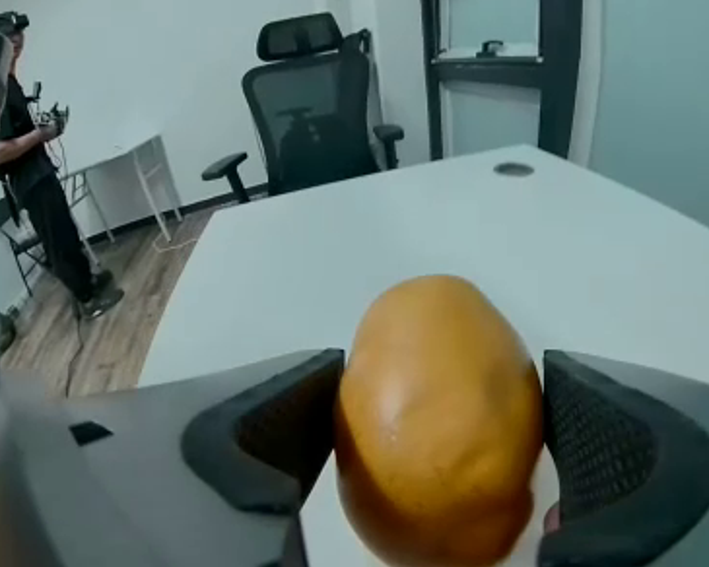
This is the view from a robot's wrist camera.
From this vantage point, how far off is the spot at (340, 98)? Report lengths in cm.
106.7 cm

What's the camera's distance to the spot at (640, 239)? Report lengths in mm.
226 mm

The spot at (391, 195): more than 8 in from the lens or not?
Yes

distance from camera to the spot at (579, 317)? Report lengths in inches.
7.7 in

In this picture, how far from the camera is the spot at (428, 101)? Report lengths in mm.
1424 mm

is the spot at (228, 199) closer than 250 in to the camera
Yes

